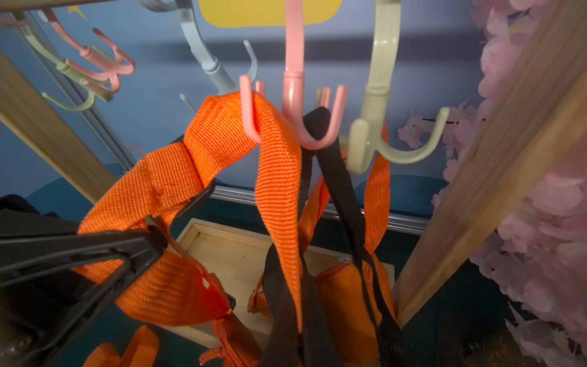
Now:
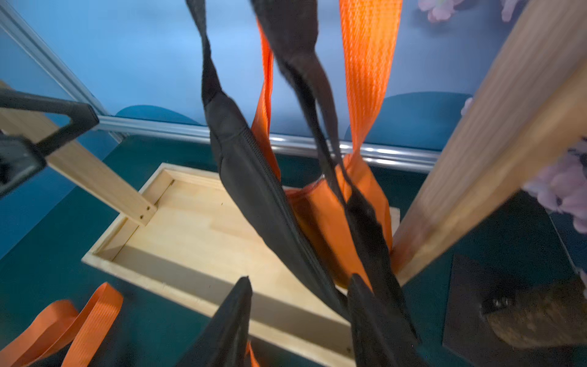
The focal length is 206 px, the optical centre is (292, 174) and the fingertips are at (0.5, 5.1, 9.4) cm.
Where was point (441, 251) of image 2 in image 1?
[422, 305]
